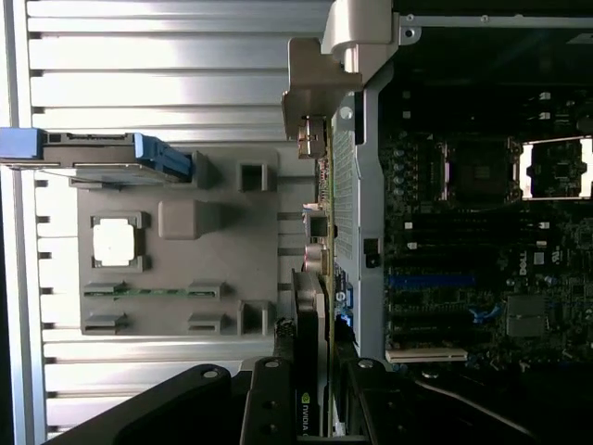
[request] Depth estimate for the motherboard seen at (483, 241), please. Write "not visible" for anything that's not in the picture.
[reply] Around 40 cm
[request] The surface at (119, 320): less than 90 cm from camera?
[reply] Yes
[request] Does this frame include the gpu?
[reply] Yes
